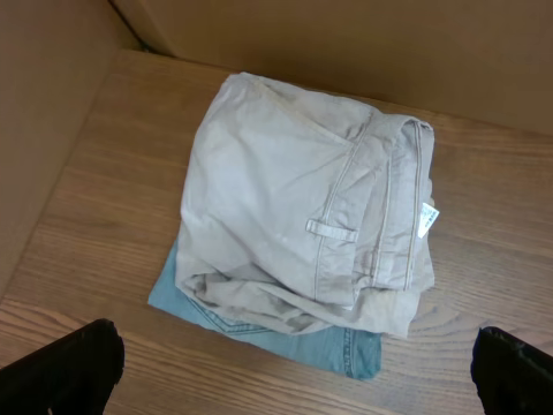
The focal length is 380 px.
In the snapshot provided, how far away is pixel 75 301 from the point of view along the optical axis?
0.464 m

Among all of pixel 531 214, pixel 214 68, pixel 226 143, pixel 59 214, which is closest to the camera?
pixel 226 143

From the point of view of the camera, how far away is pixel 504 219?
452 millimetres

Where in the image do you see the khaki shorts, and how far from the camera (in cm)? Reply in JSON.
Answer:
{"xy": [296, 208], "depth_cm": 40.0}

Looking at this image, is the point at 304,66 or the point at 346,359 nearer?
the point at 346,359

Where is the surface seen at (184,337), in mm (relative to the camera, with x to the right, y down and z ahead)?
(-106, 151, 442)

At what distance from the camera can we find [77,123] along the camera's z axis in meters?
0.526

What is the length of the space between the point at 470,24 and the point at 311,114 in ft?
0.567

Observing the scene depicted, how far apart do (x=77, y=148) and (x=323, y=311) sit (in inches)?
15.70

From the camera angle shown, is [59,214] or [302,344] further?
[59,214]

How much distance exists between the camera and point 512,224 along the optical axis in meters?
0.449

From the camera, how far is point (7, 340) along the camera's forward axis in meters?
0.457

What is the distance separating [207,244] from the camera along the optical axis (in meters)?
0.403

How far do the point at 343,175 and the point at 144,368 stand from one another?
0.314m

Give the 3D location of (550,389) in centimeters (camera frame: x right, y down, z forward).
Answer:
(5.0, 3.3, 6.5)

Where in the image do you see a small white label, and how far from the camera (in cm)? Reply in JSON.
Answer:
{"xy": [429, 219], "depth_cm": 41.0}

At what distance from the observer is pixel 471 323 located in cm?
42.0

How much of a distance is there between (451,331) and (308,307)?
17.9cm

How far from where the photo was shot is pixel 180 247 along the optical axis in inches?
16.20

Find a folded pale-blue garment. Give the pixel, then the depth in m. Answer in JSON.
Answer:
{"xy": [272, 334], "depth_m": 0.399}
